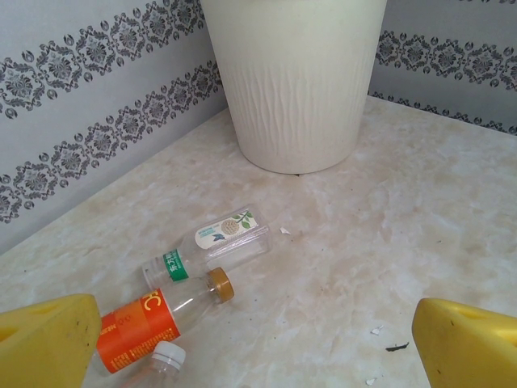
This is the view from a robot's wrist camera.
Input: Which side of the gold cap near (220, 284) are the jaws on in the picture, left or right?
Output: right
Input: In this gripper-camera shot, is the white-capped bottle near (166, 357) positioned more than 10 cm from the fingertips, measured point to point?
Output: yep
Input: Which direction in the image, down or up, should the white-capped bottle near (166, 357) be moved toward the gold cap near (220, 284)?
Output: up
